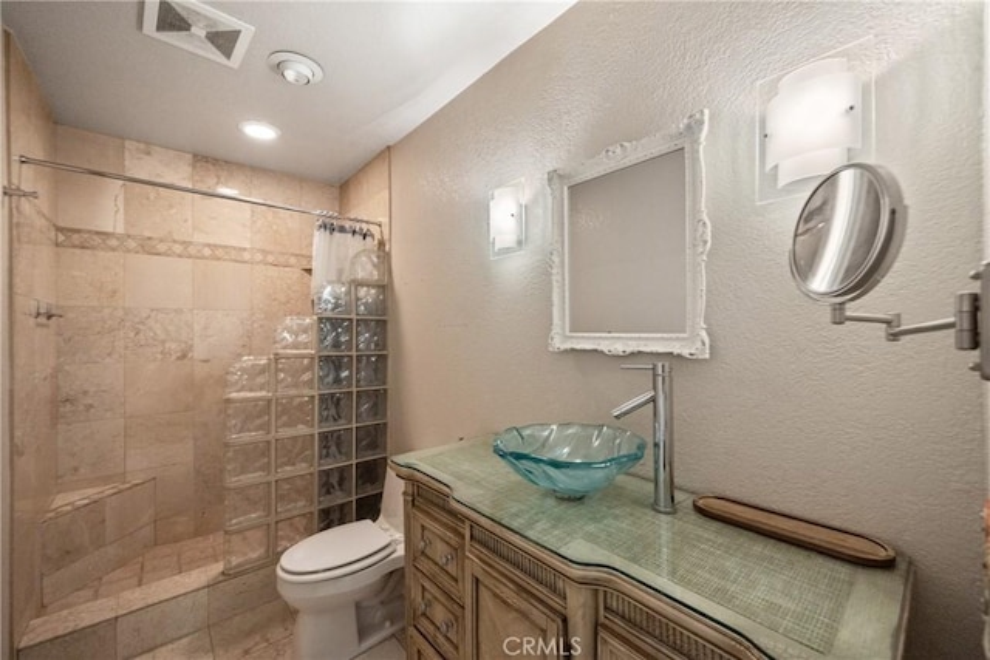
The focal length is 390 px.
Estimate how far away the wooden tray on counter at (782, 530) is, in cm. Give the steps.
Endpoints: (692, 502), (895, 559)
Real size ≈ 41.4 cm
Size in pixels = sqrt((895 - 692)^2 + (559 - 502)^2) = 211 px
Distance = focal length * real size / size in pixels = 390 * 41.4 / 211 = 76.5 cm
